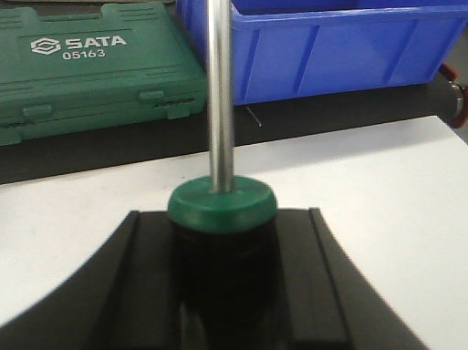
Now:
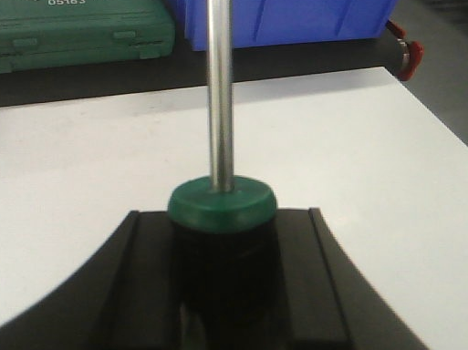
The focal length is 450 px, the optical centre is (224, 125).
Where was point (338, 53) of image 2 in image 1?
[386, 101]
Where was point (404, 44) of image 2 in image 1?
[457, 87]
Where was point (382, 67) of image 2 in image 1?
[434, 116]
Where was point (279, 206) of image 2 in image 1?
hidden
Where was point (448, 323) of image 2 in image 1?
out of view
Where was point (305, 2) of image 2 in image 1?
[354, 49]
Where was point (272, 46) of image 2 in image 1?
[313, 96]
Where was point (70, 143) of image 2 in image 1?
[90, 231]
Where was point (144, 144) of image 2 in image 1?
hidden
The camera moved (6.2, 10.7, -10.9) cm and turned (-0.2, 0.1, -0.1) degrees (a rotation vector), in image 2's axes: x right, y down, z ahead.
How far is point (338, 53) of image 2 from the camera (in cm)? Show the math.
Match in image 1: (386, 101)
Lens distortion: small
Without the rotation = (386, 101) rotated by (0.2, -0.1, 0.1) degrees = (385, 100)
Parallax in x = 385 - 338 = 47 px
Pixels from centre = 385 - 224 = 161 px
Depth = (focal length * move right - pixels from centre * move ahead) / parallax = (450 * 6.2 - 161 * (-10.9)) / 47 = (2790 - (-1754.9)) / 47 = 4544.9 / 47 = 96.7 cm
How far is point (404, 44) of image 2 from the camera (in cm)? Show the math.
Match in image 1: (457, 87)
Lens distortion: small
Without the rotation = (457, 87) rotated by (0.2, -0.1, 0.1) degrees = (456, 86)
Parallax in x = 456 - 404 = 52 px
Pixels from centre = 456 - 224 = 232 px
Depth = (focal length * move right - pixels from centre * move ahead) / parallax = (450 * 6.2 - 232 * (-10.9)) / 52 = (2790 - (-2528.8)) / 52 = 5318.8 / 52 = 102.3 cm
